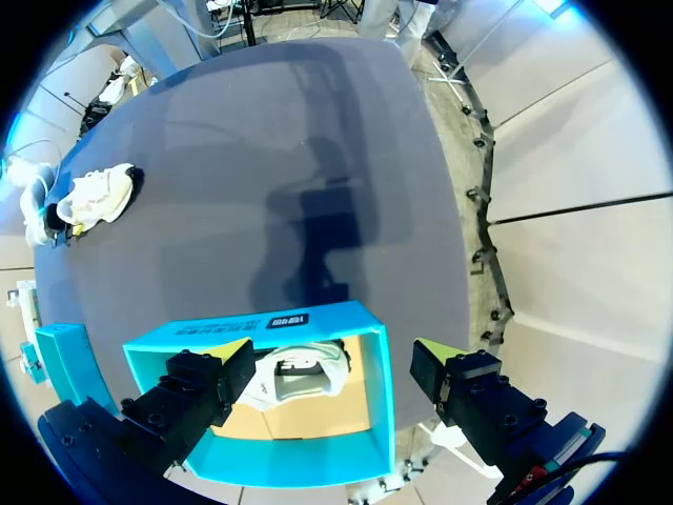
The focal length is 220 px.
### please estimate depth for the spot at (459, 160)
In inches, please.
roughly 48.6 in

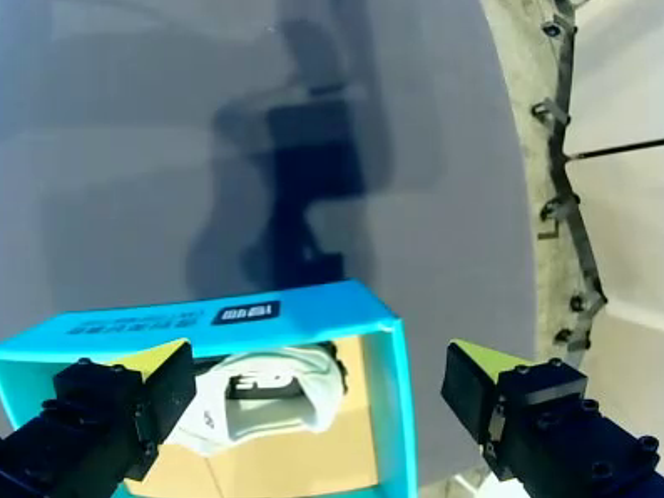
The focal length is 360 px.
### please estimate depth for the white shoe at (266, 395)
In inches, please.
roughly 12.7 in

